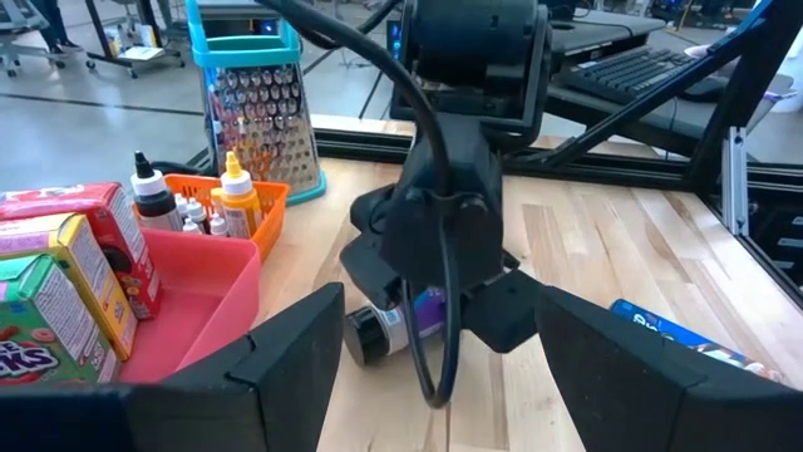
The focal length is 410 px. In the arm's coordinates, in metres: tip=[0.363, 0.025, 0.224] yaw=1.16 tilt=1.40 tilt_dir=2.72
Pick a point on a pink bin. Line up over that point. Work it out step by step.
Pink bin: pixel (188, 295)
Going straight down, the gripper lands: below the image
Gap right in the image ≈ -0.216 m
Gap up in the image ≈ 0.228 m
Image right, in the arm's axes = (cos(yaw), sin(yaw)) = (cos(1.16), sin(1.16)) = (0.399, 0.917)
Image up, in the arm's axes = (-sin(yaw), cos(yaw)) = (-0.917, 0.399)
Move = gap right * image right + gap up * image up = -0.216 * (0.399, 0.917) + 0.228 * (-0.917, 0.399) = (-0.295, -0.107) m
Goal = tip + move = (0.363, 0.025) + (-0.295, -0.107) = (0.068, -0.082) m
Distance to move = sqrt((-0.295)^2 + (-0.107)^2) = 0.314 m
Lined up before moving (within 0.02 m)? 0.314 >= 0.02, so no
